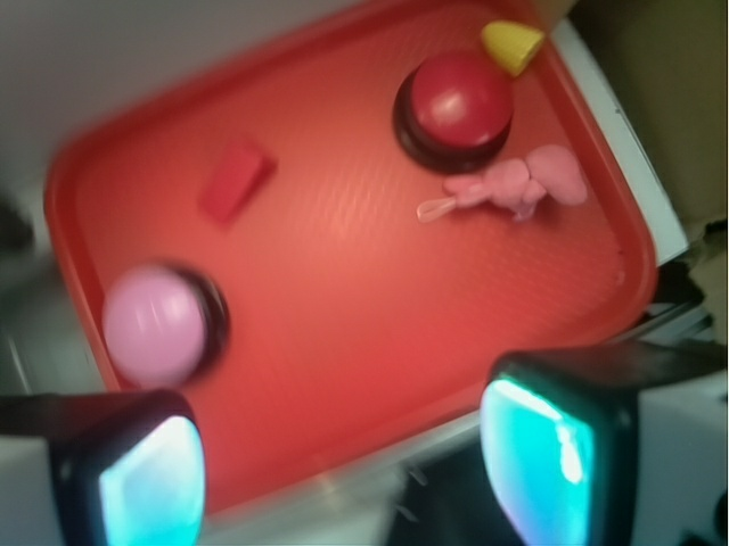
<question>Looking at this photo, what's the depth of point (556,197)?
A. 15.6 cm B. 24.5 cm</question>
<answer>B. 24.5 cm</answer>
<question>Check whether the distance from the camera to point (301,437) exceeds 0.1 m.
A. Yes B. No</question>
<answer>A. Yes</answer>
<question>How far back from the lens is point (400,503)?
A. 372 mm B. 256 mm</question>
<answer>B. 256 mm</answer>
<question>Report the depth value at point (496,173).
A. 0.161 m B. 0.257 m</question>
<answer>B. 0.257 m</answer>
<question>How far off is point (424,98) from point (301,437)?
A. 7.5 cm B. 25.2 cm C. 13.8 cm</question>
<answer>B. 25.2 cm</answer>
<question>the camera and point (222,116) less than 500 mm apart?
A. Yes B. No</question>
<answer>A. Yes</answer>
